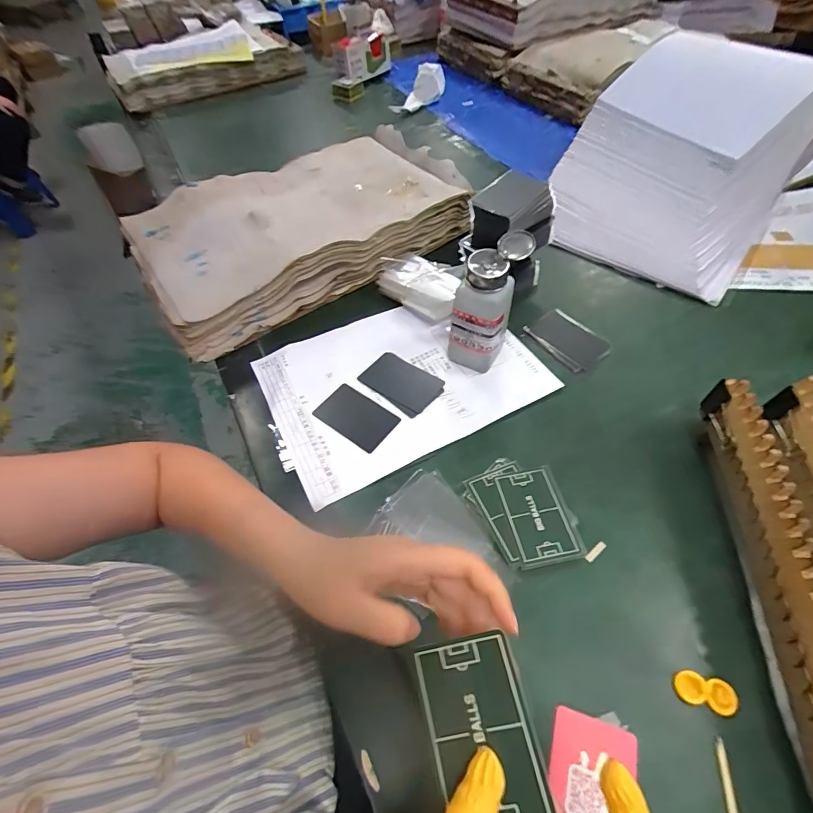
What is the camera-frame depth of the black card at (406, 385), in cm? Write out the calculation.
Edges: (374, 361), (431, 402)
Real span across the line of sight ≈ 8.1 cm
Span in the image = √((431 − 374)² + (402 − 361)²) = 70 px
Focal length ≈ 420 px
Depth = focal length × real span ÷ span in the image = 420 × 8.1 ÷ 70 = 48.6 cm
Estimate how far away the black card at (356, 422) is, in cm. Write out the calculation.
Edges: (327, 397), (386, 438)
Real span across the line of sight ≈ 7.8 cm
Span in the image = √((386 − 327)² + (438 − 397)²) = 72 px
Depth = focal length × real span ÷ span in the image = 420 × 7.8 ÷ 72 = 45.5 cm
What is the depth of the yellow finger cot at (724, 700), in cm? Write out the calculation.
Edges: (723, 679), (723, 717)
Real span across the line of sight ≈ 2.7 cm
Span in the image = 717 − 679 = 38 px
Depth = focal length × real span ÷ span in the image = 420 × 2.7 ÷ 38 = 29.8 cm
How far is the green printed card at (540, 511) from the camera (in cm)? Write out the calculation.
Edges: (526, 470), (554, 563)
Real span across the line of sight ≈ 8.9 cm
Span in the image = √((554 − 526)² + (563 − 470)²) = 97 px
Depth = focal length × real span ÷ span in the image = 420 × 8.9 ÷ 97 = 38.5 cm
